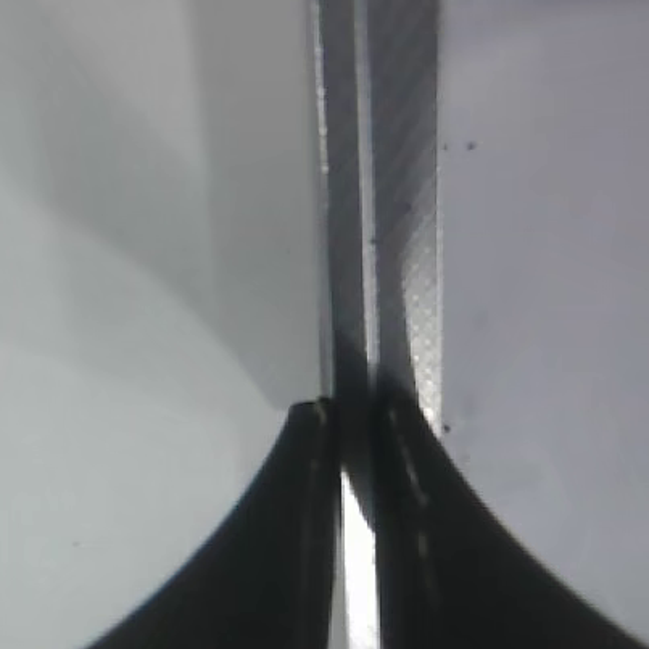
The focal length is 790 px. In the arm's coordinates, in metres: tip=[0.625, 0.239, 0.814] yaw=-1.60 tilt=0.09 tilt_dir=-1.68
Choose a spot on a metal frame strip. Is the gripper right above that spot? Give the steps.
Metal frame strip: pixel (384, 136)
Going straight down, the gripper lands at: (350, 426)
Offset right in the picture ≈ 0.005 m
Offset up in the picture ≈ 0.051 m
Picture right, in the arm's axes = (cos(yaw), sin(yaw)) = (cos(-1.60), sin(-1.60)) = (-0.029, -1.000)
Picture up, in the arm's axes = (-sin(yaw), cos(yaw)) = (1.000, -0.029)
Move = offset right × picture right + offset up × picture up = 0.005 × (-0.029, -1.000) + 0.051 × (1.000, -0.029) = (0.051, -0.006) m
Target = tip + move = (0.625, 0.239) + (0.051, -0.006) = (0.676, 0.233) m
Distance to move = √(0.051² + (-0.006)²) = 0.051 m
Lined up (within 0.02 m)? 0.051 ≥ 0.02, so no
